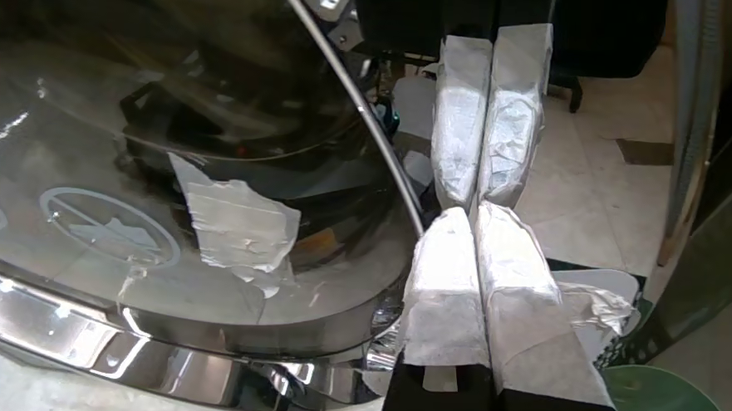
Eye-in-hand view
Query: From this vantage point, how far off is the point at x=726, y=250 in cm? Tell me briefly.
Result: About 34.0 centimetres.
Query: From this vantage point, how far off is the point at x=115, y=407 in cm? Tell me briefly.
Result: About 73.9 centimetres.
Query: From this vantage point, how far off is the point at x=701, y=316 in cm? Tell me briefly.
Result: About 41.1 centimetres.
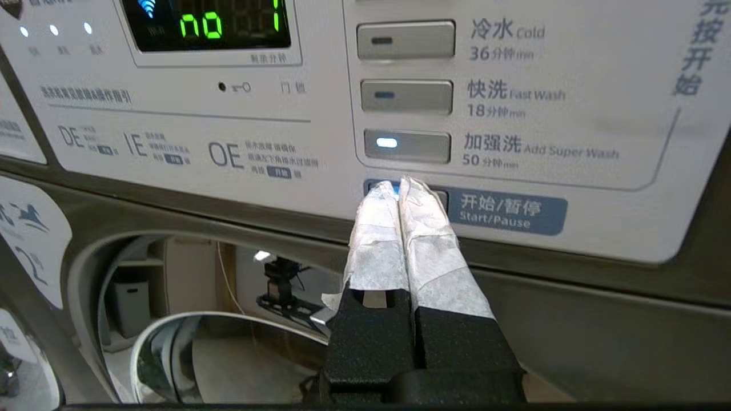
Query: From this vantage point, how far off is the point at x=180, y=115 in cm? Tell me briefly.
Result: About 15.9 centimetres.
Query: From this vantage point, how far off is the point at x=503, y=194 in cm? Tell me briefly.
Result: About 12.4 centimetres.
Query: From this vantage point, how far off is the point at x=382, y=35 in cm? Tell me briefly.
Result: About 11.2 centimetres.
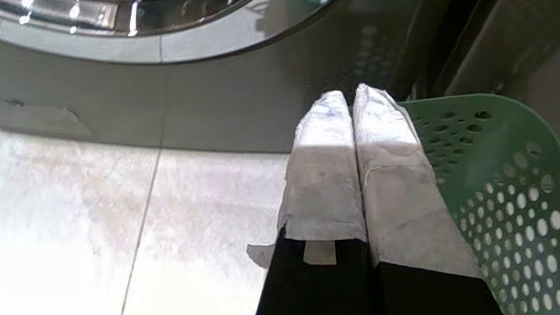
Query: From this vantage point, how far off is the point at x=13, y=186 in cm? Tell me briefly.
Result: About 84.5 centimetres.
Query: From this vantage point, how far off is the point at x=61, y=6 in cm? Tell me briefly.
Result: About 50.4 centimetres.
Query: From this vantage point, how far off is the point at x=190, y=157 in cm? Tell me briefly.
Result: About 85.2 centimetres.
